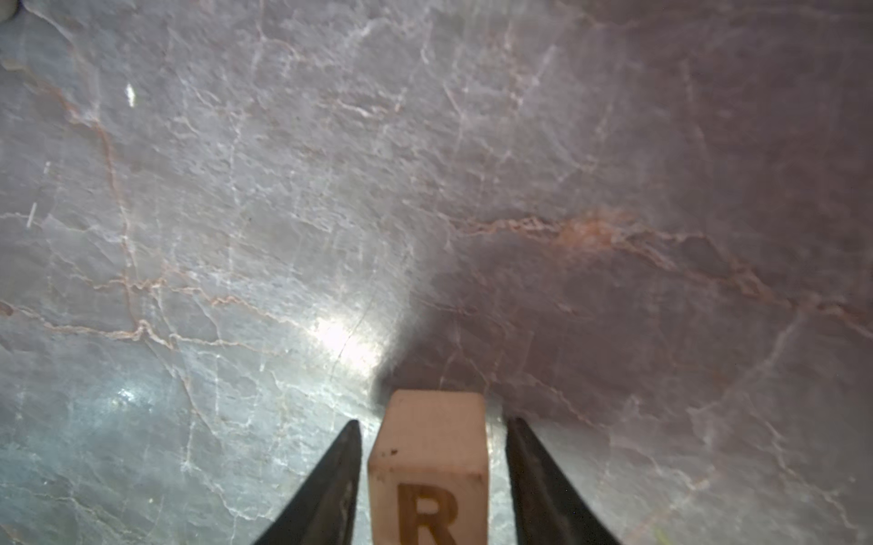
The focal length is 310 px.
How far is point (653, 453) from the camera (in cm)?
10.1
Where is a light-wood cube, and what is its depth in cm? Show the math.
Position in the image: (428, 457)
Opposite edges: (368, 467), (488, 467)
Size in pixels = 488 − 368 = 120 px
Actual size ≈ 3.0 cm
Depth = focal length × actual size ÷ size in pixels = 310 × 3.0 ÷ 120 = 7.8 cm
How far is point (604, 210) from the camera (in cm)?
8.9
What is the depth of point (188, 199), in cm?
10.1
